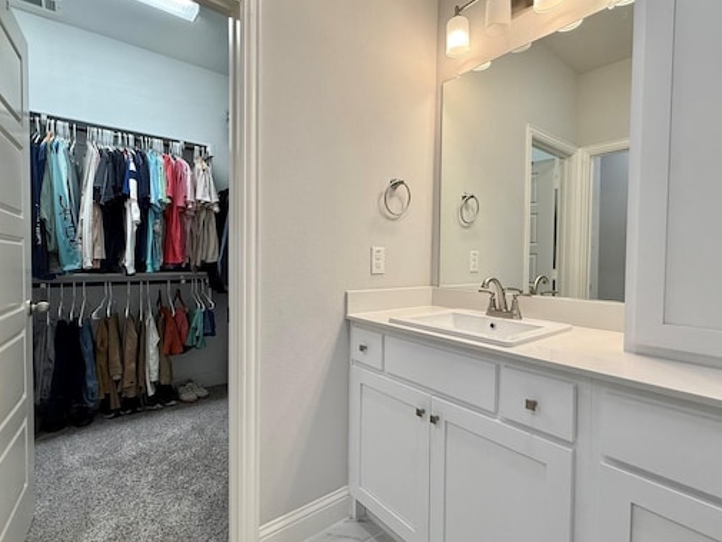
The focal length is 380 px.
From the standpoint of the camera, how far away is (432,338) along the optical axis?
1.27 meters

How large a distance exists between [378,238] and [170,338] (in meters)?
2.04

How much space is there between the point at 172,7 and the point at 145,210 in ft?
4.34

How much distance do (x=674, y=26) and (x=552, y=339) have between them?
94 centimetres

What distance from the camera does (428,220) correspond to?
1977mm

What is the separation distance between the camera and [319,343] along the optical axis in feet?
5.31

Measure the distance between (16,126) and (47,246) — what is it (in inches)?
46.2

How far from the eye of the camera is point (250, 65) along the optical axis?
4.52 ft

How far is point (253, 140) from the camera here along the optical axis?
54.9 inches

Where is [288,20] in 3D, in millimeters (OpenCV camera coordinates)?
(-279, -968, 1483)

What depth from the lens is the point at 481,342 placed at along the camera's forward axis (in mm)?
1142

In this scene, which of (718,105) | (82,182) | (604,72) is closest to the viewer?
(718,105)

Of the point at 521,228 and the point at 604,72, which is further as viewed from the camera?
the point at 521,228

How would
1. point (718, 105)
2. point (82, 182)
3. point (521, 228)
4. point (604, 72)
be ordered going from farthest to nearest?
1. point (82, 182)
2. point (521, 228)
3. point (604, 72)
4. point (718, 105)

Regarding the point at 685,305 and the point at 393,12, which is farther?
the point at 393,12

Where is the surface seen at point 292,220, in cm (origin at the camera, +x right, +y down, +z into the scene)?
(-27, -20, 151)

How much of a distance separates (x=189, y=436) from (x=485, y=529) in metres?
2.00

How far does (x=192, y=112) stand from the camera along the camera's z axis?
3.26 meters

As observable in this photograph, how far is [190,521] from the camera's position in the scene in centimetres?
170

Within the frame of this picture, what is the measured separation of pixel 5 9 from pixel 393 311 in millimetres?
1833

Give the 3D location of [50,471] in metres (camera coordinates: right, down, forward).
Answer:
(-1.62, 1.05, 2.09)

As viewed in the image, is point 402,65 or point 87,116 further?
point 87,116

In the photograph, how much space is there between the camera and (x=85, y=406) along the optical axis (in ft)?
8.65
